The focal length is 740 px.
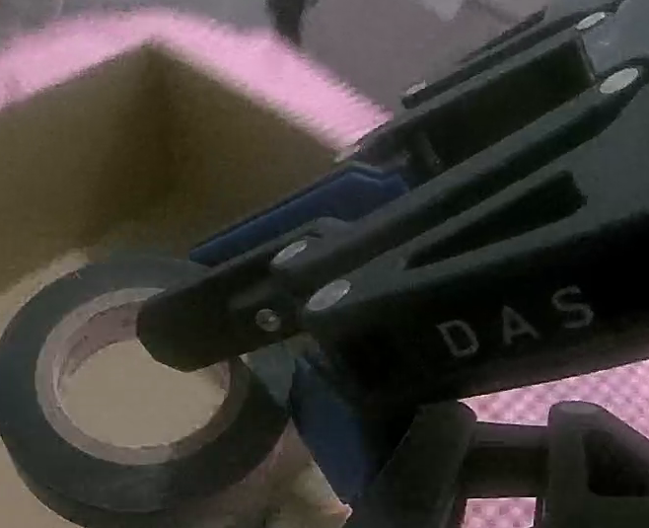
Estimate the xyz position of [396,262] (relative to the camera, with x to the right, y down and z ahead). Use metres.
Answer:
(0.010, 0.000, 0.098)

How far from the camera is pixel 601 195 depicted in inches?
2.97

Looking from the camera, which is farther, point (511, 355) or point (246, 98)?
point (246, 98)

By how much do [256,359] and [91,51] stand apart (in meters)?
0.478

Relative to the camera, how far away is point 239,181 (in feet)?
1.272

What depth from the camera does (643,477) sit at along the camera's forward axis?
85 millimetres

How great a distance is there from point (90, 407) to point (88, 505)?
222 millimetres

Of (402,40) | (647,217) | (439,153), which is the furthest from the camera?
(402,40)

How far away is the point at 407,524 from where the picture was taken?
0.077 metres

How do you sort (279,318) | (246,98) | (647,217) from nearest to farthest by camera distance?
(647,217)
(279,318)
(246,98)

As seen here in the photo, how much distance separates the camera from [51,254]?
15.09 inches

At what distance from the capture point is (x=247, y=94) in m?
0.347

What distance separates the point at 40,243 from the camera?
0.374 metres

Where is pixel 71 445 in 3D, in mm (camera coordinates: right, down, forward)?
(-45, 35, 129)

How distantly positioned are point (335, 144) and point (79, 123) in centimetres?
13.4

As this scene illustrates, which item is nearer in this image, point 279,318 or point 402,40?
point 279,318

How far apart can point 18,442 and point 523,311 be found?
97 mm

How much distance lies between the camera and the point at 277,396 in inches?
5.44

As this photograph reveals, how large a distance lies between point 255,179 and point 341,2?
1.737 ft

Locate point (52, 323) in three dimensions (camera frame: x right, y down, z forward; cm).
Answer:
(-5.5, 1.3, 14.4)

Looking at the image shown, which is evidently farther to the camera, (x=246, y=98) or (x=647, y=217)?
(x=246, y=98)

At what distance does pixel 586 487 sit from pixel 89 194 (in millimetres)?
346

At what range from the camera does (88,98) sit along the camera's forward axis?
352 mm
